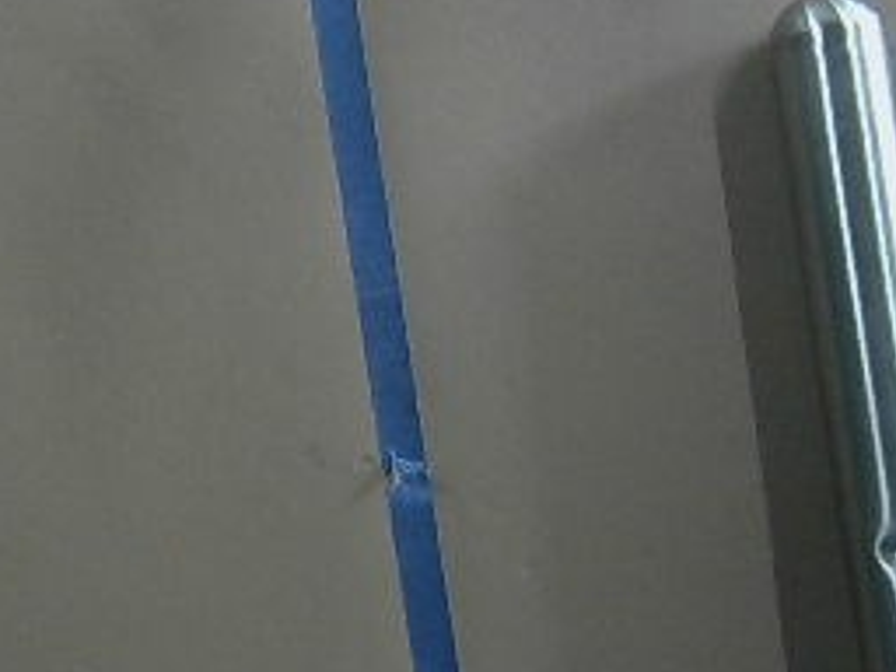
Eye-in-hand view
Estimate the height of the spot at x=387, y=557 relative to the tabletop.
The spot at x=387, y=557 is 0.0 cm above the tabletop.
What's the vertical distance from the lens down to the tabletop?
The lens's height over the tabletop is 35.8 cm.
